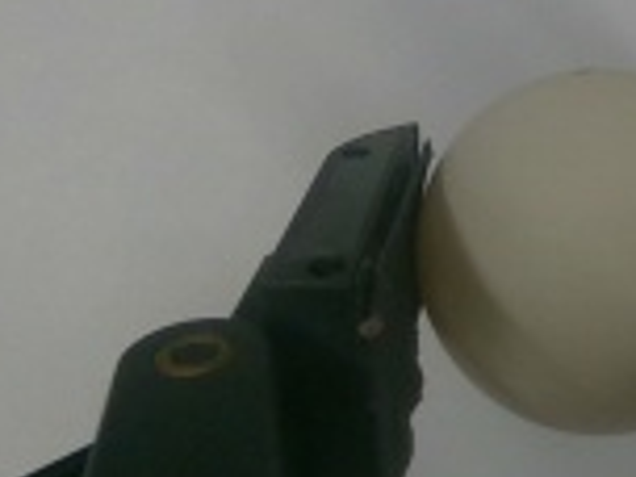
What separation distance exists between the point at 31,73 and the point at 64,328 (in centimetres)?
6.5

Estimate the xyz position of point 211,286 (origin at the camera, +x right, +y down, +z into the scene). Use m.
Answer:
(-0.024, 0.011, 0.228)

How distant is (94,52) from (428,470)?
133 mm

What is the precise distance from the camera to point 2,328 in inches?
9.12

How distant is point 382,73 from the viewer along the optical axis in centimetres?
23.3

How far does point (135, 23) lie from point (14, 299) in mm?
74

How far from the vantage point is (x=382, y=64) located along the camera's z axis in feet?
0.766

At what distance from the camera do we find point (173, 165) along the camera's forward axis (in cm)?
23.5

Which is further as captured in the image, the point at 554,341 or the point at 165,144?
the point at 165,144

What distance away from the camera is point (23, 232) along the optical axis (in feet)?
0.774

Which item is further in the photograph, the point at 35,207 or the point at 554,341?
the point at 35,207

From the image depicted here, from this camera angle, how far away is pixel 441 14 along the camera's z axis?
235 millimetres

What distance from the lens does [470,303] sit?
88mm

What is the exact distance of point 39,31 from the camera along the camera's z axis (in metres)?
0.246

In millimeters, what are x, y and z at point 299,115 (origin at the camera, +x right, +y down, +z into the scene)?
(-4, -31, 234)

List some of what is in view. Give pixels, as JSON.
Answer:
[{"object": "cream white ball", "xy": [596, 253]}]

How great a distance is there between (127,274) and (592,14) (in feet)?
0.439
